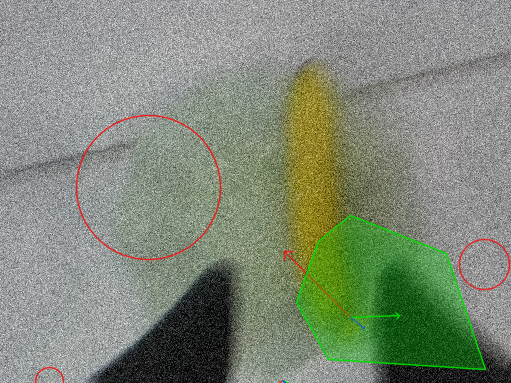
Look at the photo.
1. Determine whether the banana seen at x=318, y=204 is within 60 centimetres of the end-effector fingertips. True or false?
true
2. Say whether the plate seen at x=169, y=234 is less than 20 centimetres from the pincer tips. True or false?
false
